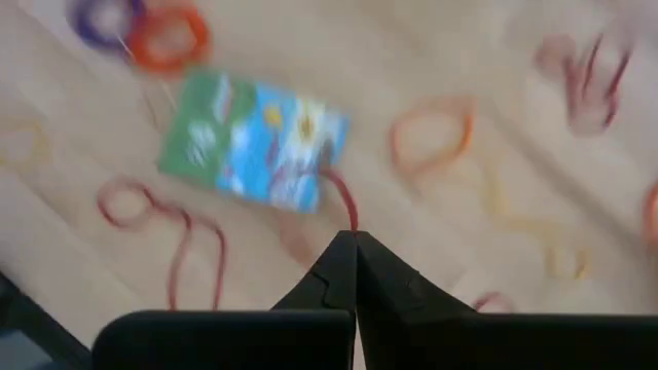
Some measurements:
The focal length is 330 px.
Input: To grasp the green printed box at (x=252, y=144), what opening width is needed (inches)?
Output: 4.1 in
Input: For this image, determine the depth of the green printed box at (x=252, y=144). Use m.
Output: 0.220 m
